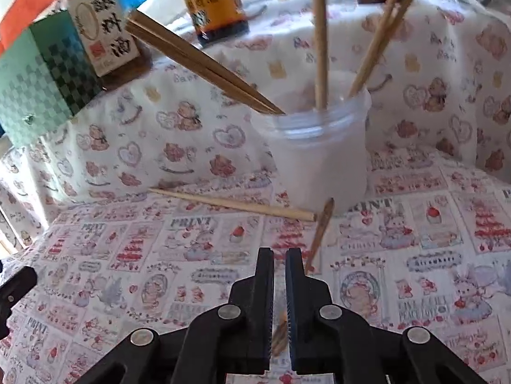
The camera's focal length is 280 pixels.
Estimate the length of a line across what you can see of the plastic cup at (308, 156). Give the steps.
Actual size ≈ 12.3 cm
Edges: (306, 208), (312, 78)
Size in the image = √((312 − 306)² + (208 − 78)²) = 130 px
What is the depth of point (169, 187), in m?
0.35
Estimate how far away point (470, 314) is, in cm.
13.9
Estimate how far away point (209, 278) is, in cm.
22.4
